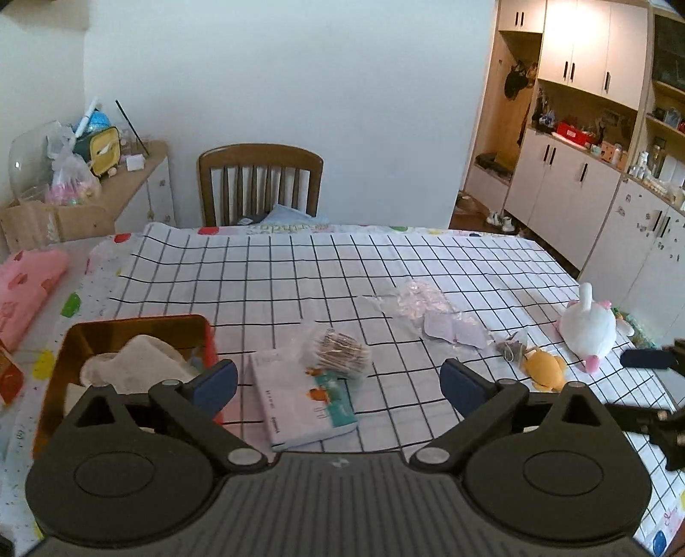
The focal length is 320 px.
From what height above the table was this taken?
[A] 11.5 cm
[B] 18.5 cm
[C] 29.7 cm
C
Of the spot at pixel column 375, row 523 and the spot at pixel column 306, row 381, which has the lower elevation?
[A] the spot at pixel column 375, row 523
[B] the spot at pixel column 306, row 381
B
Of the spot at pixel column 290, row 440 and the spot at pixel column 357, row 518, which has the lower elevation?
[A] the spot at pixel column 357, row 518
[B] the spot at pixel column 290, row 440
B
